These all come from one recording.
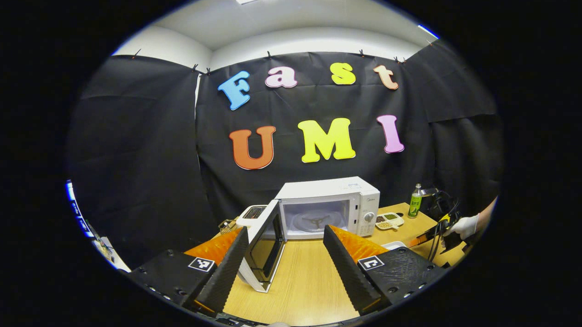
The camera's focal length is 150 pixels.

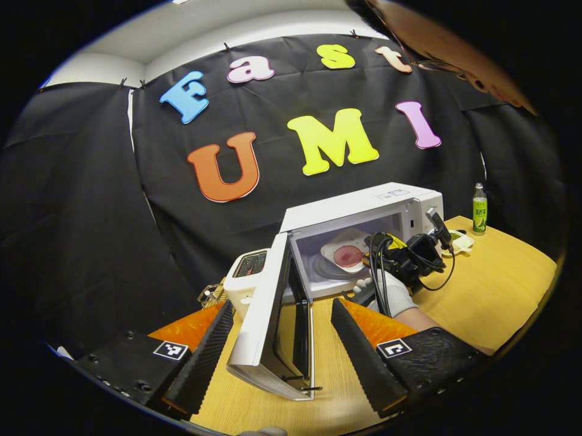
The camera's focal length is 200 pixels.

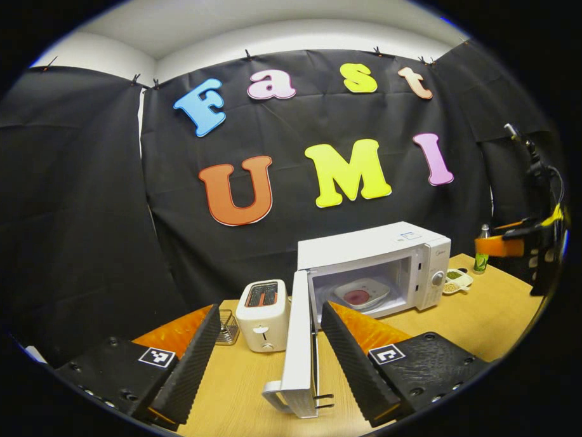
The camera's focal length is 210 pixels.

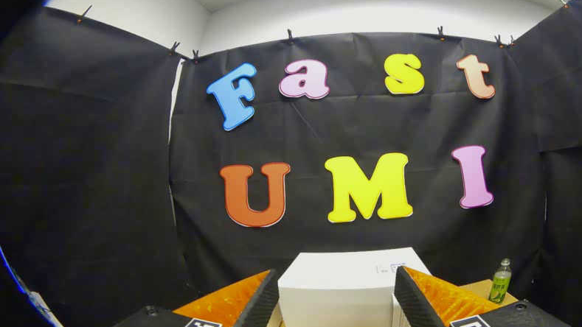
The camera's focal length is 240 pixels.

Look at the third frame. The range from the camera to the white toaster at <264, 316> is 39.9 centimetres.
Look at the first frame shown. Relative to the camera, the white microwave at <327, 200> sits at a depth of 50.8 centimetres.
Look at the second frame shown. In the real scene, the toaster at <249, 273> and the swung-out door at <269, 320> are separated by 29.9 centimetres, point to point.
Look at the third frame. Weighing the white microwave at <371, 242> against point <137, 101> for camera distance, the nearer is the white microwave at <371, 242>.
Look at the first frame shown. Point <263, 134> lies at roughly 91.0 centimetres from the camera.
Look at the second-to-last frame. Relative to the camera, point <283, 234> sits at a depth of 81.2 centimetres.
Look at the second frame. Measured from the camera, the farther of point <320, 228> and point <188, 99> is point <188, 99>.
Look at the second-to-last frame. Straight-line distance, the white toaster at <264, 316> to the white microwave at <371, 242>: 34.9 centimetres.
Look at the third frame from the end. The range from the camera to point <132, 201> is 63.8 centimetres.
